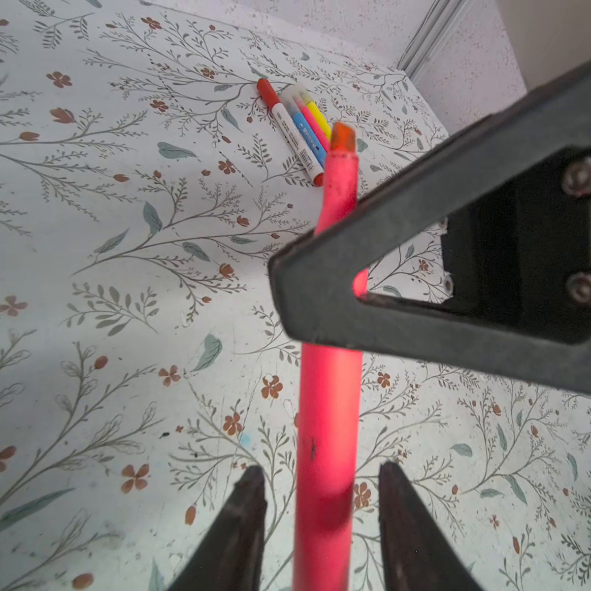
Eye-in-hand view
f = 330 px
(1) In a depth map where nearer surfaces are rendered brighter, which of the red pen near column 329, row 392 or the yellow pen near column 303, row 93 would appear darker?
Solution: The yellow pen
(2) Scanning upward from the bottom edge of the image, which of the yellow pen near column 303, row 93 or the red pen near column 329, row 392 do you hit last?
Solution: The yellow pen
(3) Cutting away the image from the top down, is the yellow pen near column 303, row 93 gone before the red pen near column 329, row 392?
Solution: Yes
